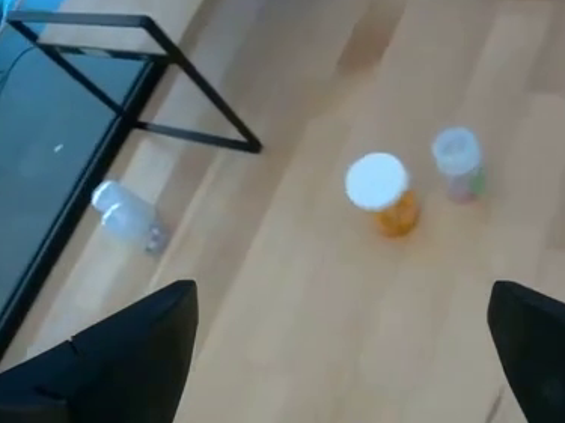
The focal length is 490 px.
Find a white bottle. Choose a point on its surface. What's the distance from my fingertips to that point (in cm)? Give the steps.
Where the fingertips would meet: pixel (342, 311), depth ≈ 11.0 cm
White bottle: pixel (130, 216), depth ≈ 47.3 cm
Forward = object depth - fingertip depth = 47.3 - 11.0 = 36.3 cm
Right of the fingertips ≈ -17.2 cm
Down from the fingertips ≈ -2.9 cm
Distance = √(forward² + right² + down²) = √(36.3² + (-17.2)² + (-2.9)²) = 40.3 cm
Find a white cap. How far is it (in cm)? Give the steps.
Pixel: (377, 176)
Edges: (350, 197), (403, 165)
Size in pixels = √((403 - 350)² + (197 - 165)²) = 62 px
Real size ≈ 4.5 cm
Distance from the camera = focal length · real size / size in pixels = 490 · 4.5 / 62 = 35.6 cm
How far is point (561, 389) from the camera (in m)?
0.080
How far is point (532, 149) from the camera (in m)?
0.387
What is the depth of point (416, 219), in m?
0.404
